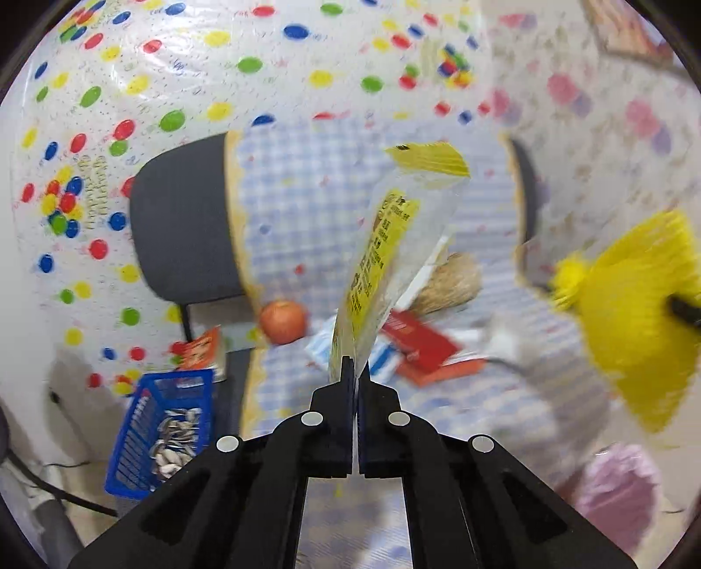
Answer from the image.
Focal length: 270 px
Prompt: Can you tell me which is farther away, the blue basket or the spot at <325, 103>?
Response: The spot at <325, 103>.

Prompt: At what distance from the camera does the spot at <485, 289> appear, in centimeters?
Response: 52 cm.

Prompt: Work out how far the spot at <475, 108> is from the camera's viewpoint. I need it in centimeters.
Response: 60 cm.

